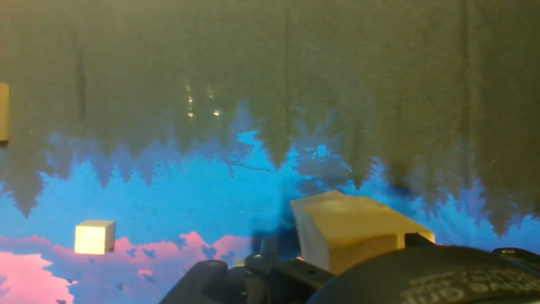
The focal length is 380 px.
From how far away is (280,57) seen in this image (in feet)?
1.447

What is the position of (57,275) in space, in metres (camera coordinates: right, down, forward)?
(-0.241, 0.135, 0.424)

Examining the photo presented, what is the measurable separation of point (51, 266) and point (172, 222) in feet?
0.455

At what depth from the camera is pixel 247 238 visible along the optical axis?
0.442 meters

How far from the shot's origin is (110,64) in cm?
42.4

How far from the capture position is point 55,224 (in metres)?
0.423

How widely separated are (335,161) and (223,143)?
0.436 feet

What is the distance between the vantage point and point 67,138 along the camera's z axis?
42.2 centimetres

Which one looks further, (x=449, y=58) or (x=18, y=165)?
(x=449, y=58)

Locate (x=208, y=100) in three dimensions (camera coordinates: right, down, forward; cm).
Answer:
(-7.6, -6.1, 43.5)

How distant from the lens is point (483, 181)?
46.5cm

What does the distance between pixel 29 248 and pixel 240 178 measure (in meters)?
0.242

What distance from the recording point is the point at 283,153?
44.4cm

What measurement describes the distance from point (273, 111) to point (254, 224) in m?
0.133

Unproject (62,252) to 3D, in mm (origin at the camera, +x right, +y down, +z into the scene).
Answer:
(-236, 109, 424)

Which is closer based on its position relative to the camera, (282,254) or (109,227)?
(109,227)

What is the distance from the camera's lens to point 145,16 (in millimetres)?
427

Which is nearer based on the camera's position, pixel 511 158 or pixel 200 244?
pixel 200 244

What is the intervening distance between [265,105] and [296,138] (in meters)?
0.053

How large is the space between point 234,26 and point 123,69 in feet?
0.434

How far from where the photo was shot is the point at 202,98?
1.425ft
